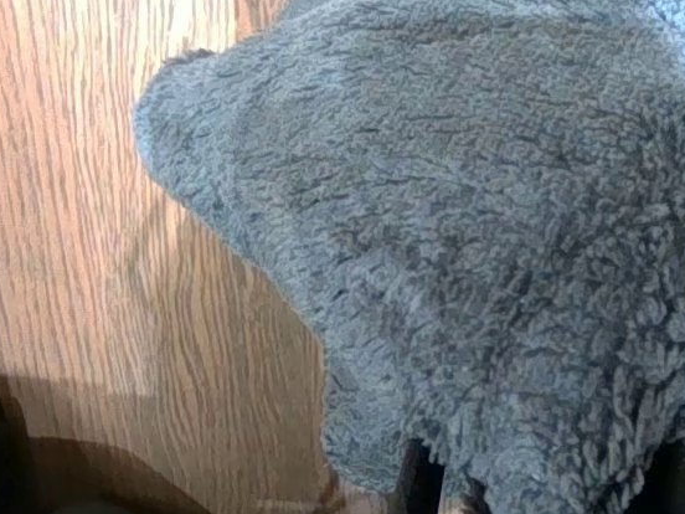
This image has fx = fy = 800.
how about the point at 278,474, is it farther than 90 centimeters from the camera
Answer:
No.
Need depth of the point at 144,270 from the camera. Tell me briefly.
Answer:
Estimated at 50.9 centimeters.
Give an estimate of the distance between the point at 109,270 and the point at 211,27. Tell me briefly.
Answer:
Around 16.1 centimeters, point to point.
Okay, the point at 55,508 versus the point at 211,27: which one's closer to the camera? Answer in a sentence.
Answer:
It's the point at 211,27.
Between the point at 161,246 and the point at 55,508, what's the distance? Tell me briefly.
Answer:
Straight line: 22.4 centimeters.
How much distance lies between the point at 144,270 and the point at 278,474, point to point? Tell me briefly.
Answer:
About 16.3 centimeters apart.
What is the distance between the camera and the point at 109,270? Answer in a sentence.
Answer:
The camera is 51.3 centimeters from the point at 109,270.
Find the depth of the point at 99,81. Tell me briefly.
Answer:
Roughly 47.0 centimeters from the viewpoint.
